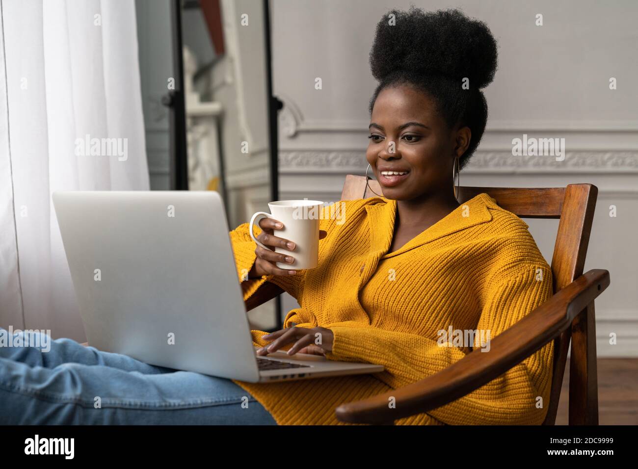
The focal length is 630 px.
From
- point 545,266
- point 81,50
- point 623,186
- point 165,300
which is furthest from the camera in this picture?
point 623,186

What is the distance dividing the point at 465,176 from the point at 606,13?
2.75 ft

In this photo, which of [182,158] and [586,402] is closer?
[586,402]

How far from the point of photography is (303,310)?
131 centimetres

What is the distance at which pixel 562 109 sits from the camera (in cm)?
251

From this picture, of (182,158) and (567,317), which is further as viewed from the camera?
(182,158)

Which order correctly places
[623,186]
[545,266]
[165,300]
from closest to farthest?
[165,300]
[545,266]
[623,186]

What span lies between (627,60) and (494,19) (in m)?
0.55

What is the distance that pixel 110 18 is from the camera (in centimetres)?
194

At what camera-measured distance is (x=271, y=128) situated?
222cm

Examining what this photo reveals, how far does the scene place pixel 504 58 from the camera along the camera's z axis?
249 cm

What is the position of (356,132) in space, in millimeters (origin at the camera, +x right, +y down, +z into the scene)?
(153, -418, 2559)

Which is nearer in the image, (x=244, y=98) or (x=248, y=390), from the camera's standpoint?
(x=248, y=390)

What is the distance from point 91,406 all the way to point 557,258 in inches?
31.8

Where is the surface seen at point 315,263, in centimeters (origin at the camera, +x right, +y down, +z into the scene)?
(-1, 5, 111)

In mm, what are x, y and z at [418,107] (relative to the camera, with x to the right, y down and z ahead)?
(192, -244, 1203)

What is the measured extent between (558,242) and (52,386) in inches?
34.0

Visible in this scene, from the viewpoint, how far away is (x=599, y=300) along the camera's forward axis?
8.43 feet

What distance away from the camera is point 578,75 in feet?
8.16

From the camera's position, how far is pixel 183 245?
2.75 feet

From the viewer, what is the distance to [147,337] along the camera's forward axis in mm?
981

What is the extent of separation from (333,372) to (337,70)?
1.83 metres

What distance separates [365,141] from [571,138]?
83cm
